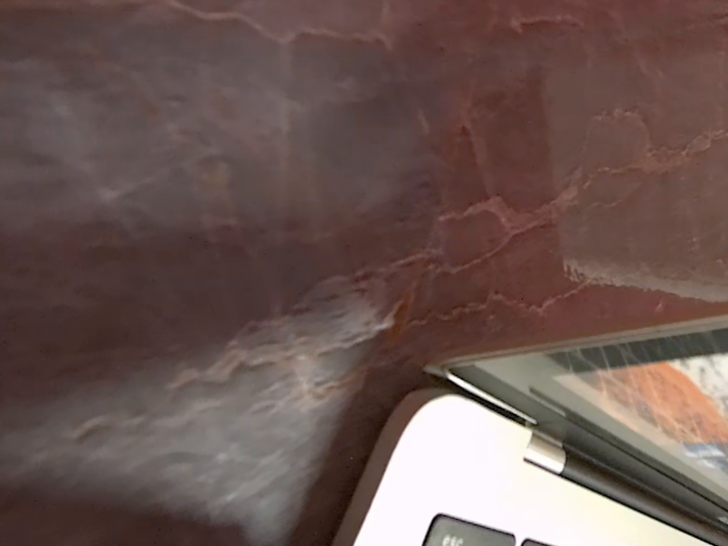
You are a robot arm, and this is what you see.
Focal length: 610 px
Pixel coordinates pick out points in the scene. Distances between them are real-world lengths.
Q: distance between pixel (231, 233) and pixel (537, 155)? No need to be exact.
68 millimetres

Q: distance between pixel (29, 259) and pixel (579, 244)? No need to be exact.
107 millimetres

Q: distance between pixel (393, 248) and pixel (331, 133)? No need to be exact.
22 millimetres

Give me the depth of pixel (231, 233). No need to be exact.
94 millimetres

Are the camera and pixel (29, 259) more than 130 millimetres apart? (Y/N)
N

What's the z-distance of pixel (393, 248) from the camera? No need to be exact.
110 millimetres

